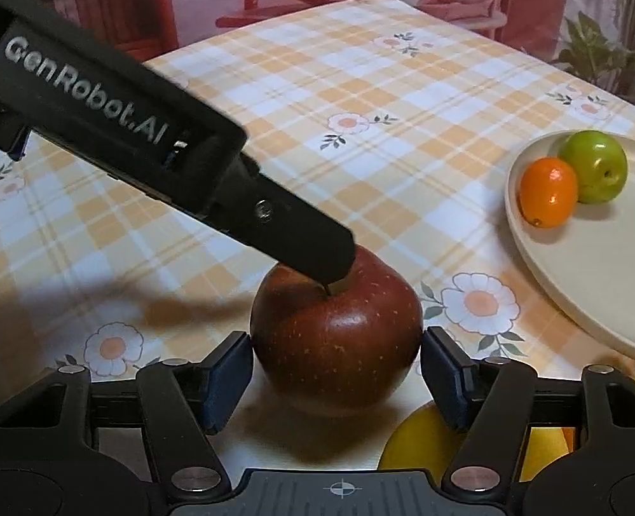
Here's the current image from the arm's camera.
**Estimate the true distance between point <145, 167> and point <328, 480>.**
6.2 cm

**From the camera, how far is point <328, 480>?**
It's 6.0 cm away.

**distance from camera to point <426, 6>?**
About 64.0 cm.

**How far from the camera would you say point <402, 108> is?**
35.3 cm, roughly.

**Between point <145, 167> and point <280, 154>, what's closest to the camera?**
The nearer one is point <145, 167>.

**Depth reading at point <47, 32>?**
Looks like 6.5 cm.

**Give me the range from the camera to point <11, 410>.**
Depth: 6.9 cm.

